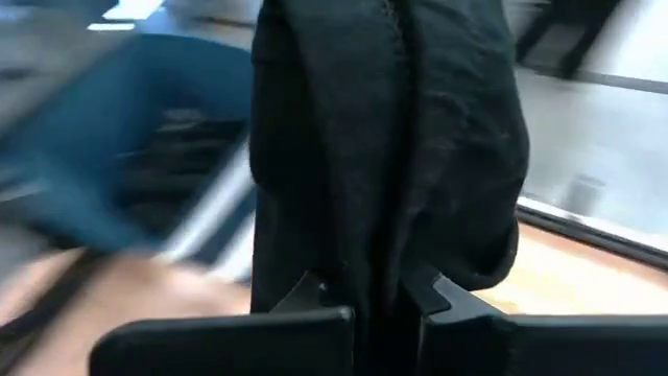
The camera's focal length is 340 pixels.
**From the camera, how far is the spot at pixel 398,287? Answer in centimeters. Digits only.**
7.4

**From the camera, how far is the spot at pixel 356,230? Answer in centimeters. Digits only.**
8.5

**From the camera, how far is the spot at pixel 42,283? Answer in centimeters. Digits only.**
64.5

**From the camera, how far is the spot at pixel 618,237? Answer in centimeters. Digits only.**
44.3

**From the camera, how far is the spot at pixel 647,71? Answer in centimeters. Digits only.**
159.7

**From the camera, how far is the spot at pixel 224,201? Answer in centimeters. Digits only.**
35.3

